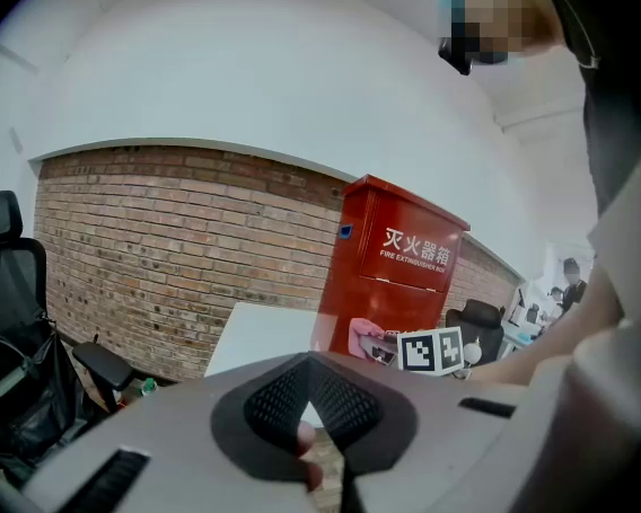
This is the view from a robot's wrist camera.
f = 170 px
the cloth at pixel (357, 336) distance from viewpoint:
14.4 inches
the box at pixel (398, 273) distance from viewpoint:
15.7 inches
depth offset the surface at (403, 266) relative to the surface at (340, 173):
-12.4 inches
